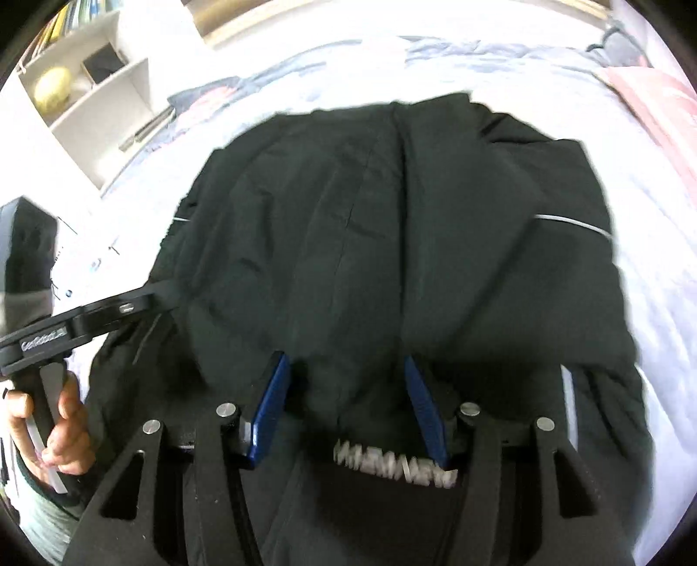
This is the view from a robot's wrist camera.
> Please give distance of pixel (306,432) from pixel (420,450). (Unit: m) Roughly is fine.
About 0.07 m, straight-line.
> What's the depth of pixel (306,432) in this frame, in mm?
Depth: 137 mm.
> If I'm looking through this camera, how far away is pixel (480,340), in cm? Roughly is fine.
Maybe 12 cm.
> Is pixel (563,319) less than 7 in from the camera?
Yes
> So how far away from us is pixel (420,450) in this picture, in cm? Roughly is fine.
Roughly 12 cm.
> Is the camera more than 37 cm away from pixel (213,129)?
Yes
